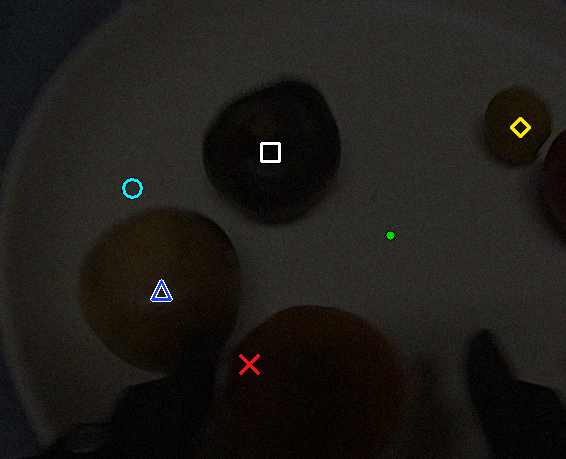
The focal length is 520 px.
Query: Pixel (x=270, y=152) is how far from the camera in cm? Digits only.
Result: 15.5
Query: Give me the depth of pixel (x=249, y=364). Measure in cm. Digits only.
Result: 11.5
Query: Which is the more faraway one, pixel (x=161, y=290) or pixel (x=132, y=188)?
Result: pixel (x=132, y=188)
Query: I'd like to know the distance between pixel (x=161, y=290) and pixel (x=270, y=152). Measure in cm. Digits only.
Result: 5.6
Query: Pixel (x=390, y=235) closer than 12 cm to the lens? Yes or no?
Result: No.
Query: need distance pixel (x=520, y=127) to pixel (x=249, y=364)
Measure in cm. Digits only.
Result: 12.5
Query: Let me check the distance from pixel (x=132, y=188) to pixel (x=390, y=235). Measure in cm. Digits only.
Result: 8.7
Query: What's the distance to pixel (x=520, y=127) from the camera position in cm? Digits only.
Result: 16.9
